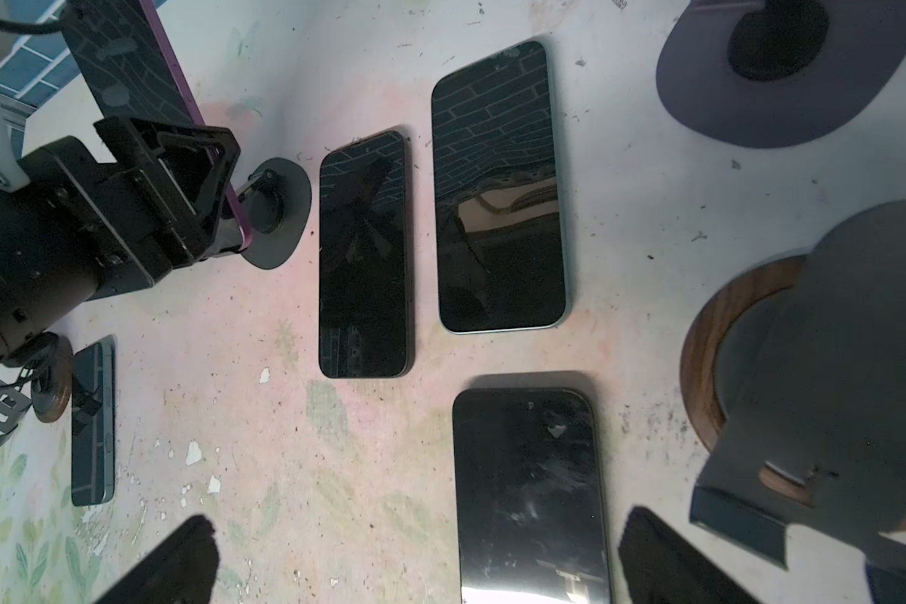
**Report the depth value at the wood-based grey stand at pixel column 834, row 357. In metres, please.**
0.104 m.

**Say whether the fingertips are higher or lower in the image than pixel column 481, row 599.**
Higher.

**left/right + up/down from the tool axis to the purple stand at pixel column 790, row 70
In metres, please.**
0.161 m to the right / 0.089 m up.

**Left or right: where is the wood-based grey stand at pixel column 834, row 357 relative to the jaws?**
Right.

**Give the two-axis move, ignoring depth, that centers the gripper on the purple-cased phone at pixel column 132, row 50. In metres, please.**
0.151 m to the left / 0.098 m up.

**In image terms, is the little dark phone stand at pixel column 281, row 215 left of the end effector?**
Yep.

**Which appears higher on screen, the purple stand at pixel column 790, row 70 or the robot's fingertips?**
The purple stand at pixel column 790, row 70.

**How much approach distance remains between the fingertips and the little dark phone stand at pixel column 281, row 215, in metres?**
0.256 m.

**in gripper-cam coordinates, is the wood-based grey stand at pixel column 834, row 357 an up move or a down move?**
Up.

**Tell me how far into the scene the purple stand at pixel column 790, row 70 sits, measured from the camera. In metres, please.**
0.175 m.

